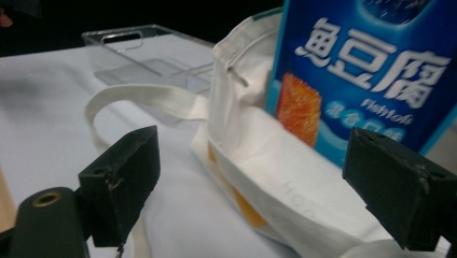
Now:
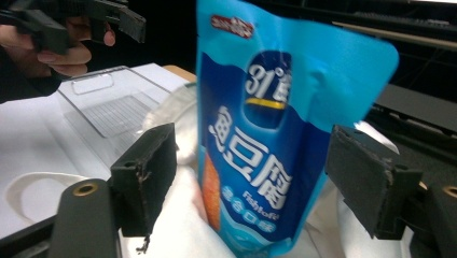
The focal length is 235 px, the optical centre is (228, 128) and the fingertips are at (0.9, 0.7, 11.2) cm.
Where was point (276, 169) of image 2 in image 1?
[413, 64]
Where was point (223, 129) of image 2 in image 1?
[323, 43]
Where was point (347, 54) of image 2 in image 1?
out of view
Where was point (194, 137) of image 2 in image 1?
[262, 74]
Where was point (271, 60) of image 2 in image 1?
out of view
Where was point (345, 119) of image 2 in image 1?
out of view
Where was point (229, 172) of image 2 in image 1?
[336, 85]
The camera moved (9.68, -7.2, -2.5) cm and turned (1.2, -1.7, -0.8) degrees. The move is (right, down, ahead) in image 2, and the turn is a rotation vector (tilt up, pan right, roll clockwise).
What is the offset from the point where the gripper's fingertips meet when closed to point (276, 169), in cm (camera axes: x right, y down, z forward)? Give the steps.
Match in image 1: (413, 64)
Lens distortion: small
Corrected for the turn = (413, 64) rotated by (-1.2, 1.7, 0.8) degrees = (424, 70)
Shift in x = 424 - 276 = 148 px
Pixels from centre = 424 - 228 = 196 px
Depth = (focal length × move right - pixels from centre × move ahead) / shift = (235 × 9.68 - 196 × (-2.5)) / 148 = (2274.8 - (-490)) / 148 = 2764.8 / 148 = 18.7 cm
Right of the camera = (x - centre x) × depth / focal length = (276 - 228) × 18.7 / 235 = 3.8 cm
Down from the camera = (y - centre y) × depth / focal length = (169 - 128) × 18.7 / 235 = 3.3 cm
From the fingertips = (right, down, depth) - fingertips = (3.8, 3.3, 18.7) - (0.9, 0.7, 11.2) = (2.9, 2.6, 7.5) cm
Between the fingers? no
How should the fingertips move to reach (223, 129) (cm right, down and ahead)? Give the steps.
Match in image 1: (323, 43)
Lens distortion: small
Corrected for the turn = (323, 43) rotated by (-1.2, 1.7, 0.8) degrees = (332, 49)
Shift in x = 332 - 223 = 109 px
Pixels from centre = 332 - 228 = 104 px
Depth = (focal length × move right - pixels from centre × move ahead) / shift = (235 × 9.68 - 104 × (-2.5)) / 109 = (2274.8 - (-260)) / 109 = 2534.8 / 109 = 23.3 cm
Right of the camera = (x - centre x) × depth / focal length = (223 - 228) × 23.3 / 235 = -0.5 cm
Down from the camera = (y - centre y) × depth / focal length = (129 - 128) × 23.3 / 235 = 0.1 cm
From the fingertips = (right, down, depth) - fingertips = (-0.5, 0.1, 23.3) - (0.9, 0.7, 11.2) = (-1.4, -0.6, 12.1) cm
Between the fingers? no
